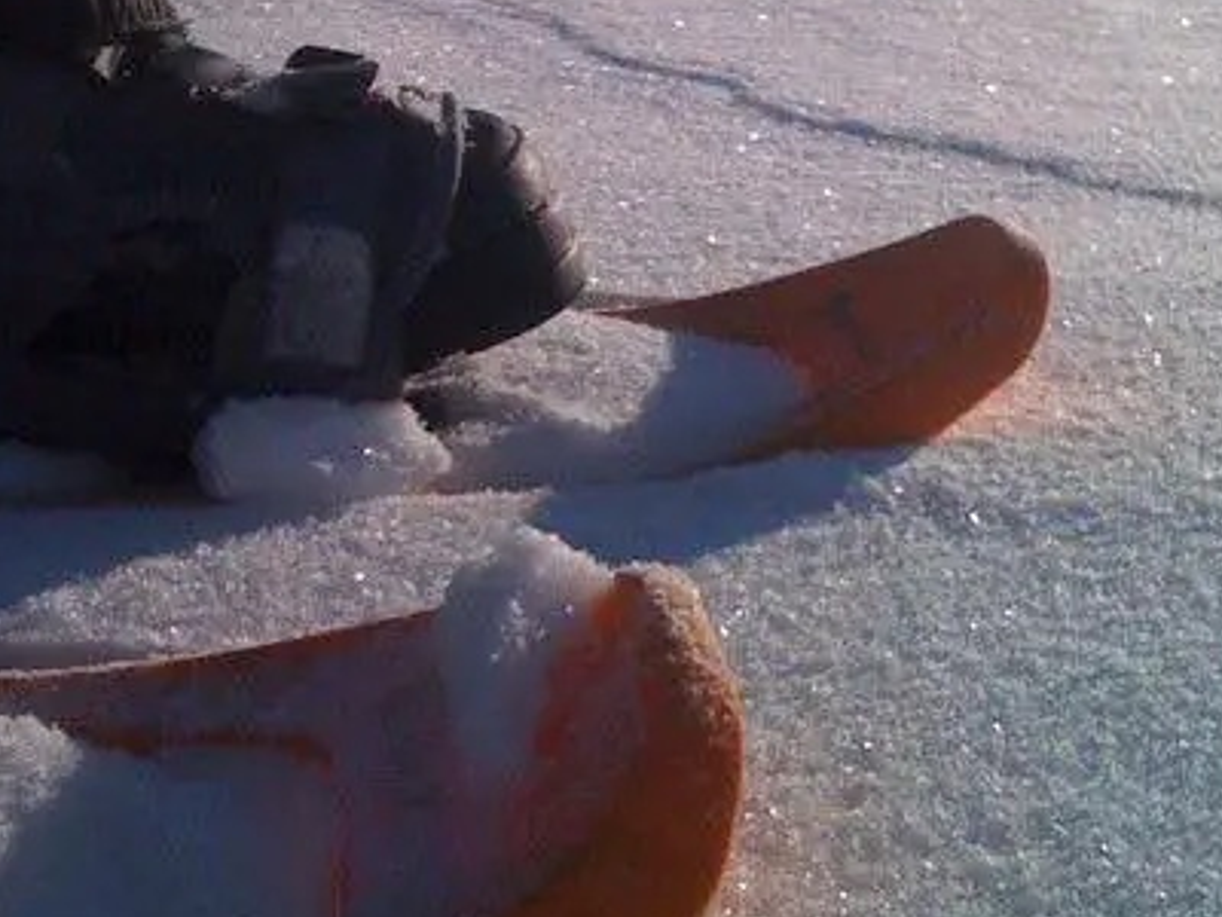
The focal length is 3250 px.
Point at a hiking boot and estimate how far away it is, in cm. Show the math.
Location: (481, 221)
Edges: (157, 38), (566, 307)
Span in pixels = sqrt((566 - 157)**2 + (307 - 38)**2) = 490 px
Real span ~ 18.0 cm
Distance from the camera = focal length * real span / span in pixels = 3250 * 18.0 / 490 = 119.4 cm
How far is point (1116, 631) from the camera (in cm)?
101.4
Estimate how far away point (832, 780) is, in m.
0.94
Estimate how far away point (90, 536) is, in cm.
110.1
